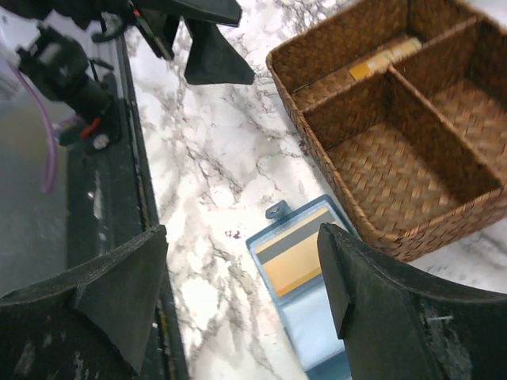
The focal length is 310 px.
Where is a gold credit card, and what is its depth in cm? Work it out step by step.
Position in the image: (287, 257)
Edge pixels: (289, 229), (317, 275)
Apparent size = sqrt((317 - 289)^2 + (275 - 229)^2) = 54 px
True size: about 5.3 cm
Depth = focal length * true size / apparent size = 310 * 5.3 / 54 = 30.4 cm
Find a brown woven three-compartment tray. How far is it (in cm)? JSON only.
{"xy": [405, 138], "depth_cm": 32.9}
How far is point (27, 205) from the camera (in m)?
0.519
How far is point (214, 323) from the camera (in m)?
0.317
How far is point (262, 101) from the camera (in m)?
0.437
